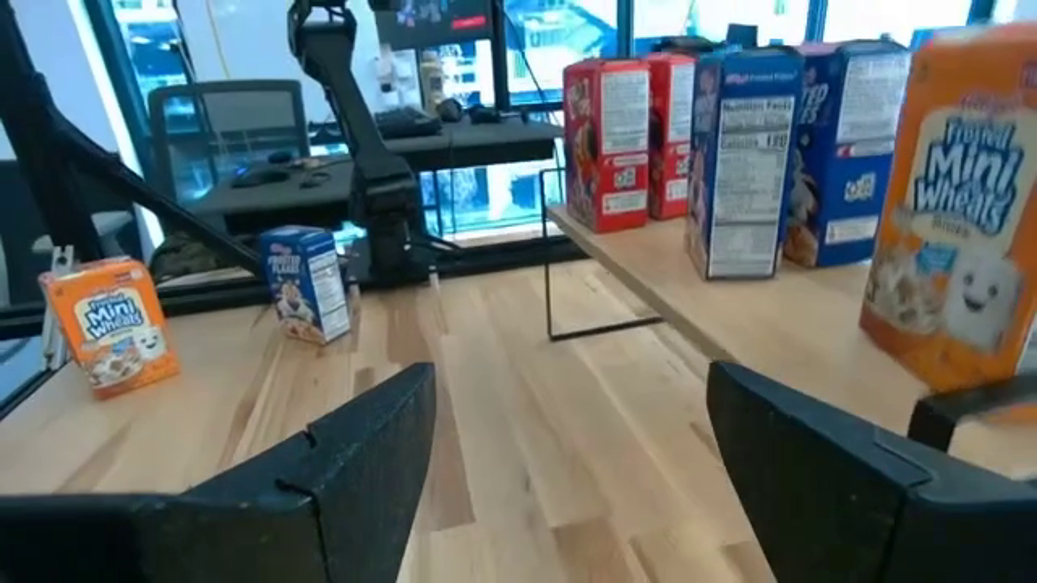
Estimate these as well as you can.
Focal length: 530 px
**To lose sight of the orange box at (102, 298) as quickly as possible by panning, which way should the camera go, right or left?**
right

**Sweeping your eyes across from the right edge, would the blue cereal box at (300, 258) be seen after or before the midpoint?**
after

